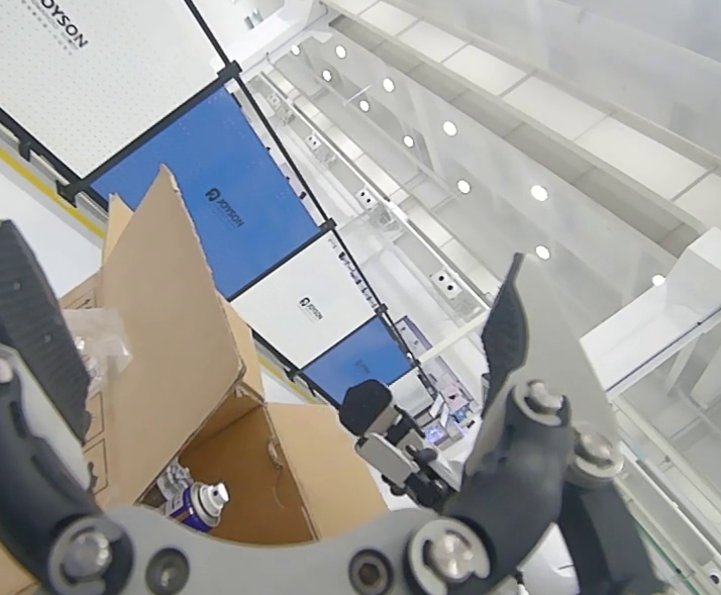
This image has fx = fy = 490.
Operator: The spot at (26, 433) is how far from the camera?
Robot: 0.07 metres.
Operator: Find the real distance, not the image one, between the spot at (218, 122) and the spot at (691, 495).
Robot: 8.64 metres.
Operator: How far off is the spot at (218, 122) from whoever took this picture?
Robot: 2.55 metres.
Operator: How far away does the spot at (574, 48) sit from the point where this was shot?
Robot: 6.23 metres.
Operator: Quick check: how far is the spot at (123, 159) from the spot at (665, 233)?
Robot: 6.37 metres.
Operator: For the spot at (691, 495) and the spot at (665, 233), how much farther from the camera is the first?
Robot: 1.57 metres.
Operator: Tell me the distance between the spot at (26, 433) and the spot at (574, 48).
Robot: 7.45 metres.
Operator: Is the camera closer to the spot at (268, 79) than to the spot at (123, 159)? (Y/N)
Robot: N.
